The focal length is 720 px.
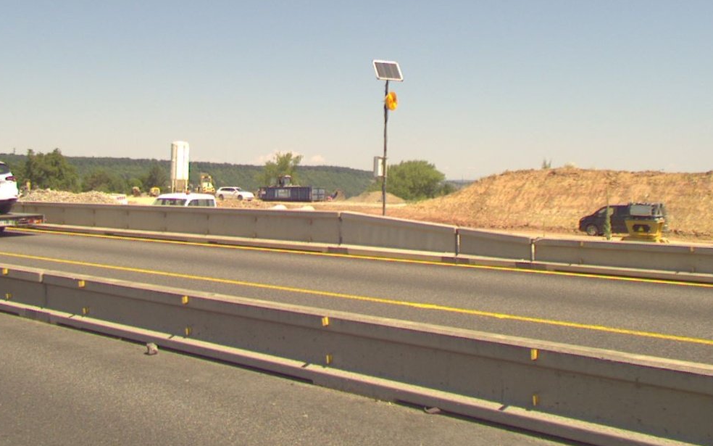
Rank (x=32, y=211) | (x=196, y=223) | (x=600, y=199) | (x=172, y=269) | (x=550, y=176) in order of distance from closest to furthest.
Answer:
(x=172, y=269)
(x=196, y=223)
(x=32, y=211)
(x=600, y=199)
(x=550, y=176)

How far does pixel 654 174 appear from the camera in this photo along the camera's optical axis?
5581cm

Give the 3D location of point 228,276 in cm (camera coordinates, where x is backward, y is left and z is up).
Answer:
(-1063, 190, -77)

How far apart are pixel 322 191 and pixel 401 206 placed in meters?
9.03

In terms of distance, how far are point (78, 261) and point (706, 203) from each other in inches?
1869

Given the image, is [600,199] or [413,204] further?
[413,204]

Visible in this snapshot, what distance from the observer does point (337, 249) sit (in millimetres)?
13812

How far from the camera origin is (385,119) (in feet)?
45.8

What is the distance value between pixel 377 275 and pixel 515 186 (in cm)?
5145

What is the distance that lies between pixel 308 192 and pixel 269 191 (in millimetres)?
4766

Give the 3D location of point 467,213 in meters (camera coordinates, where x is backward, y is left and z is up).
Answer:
(-59.13, -8.71, 0.78)

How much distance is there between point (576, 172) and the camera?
5915 cm

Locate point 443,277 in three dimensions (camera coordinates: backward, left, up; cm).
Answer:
(-1078, -123, -75)

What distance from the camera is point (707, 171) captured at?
53256mm

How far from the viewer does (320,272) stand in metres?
11.2

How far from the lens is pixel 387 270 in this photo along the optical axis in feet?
37.7

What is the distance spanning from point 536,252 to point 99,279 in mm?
6712

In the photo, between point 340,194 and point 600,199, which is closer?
point 600,199

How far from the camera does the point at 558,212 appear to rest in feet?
183

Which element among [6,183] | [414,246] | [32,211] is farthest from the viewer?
[32,211]

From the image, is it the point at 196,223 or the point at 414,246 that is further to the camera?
the point at 196,223

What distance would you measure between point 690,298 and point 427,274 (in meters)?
3.49

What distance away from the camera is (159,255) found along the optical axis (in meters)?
13.8
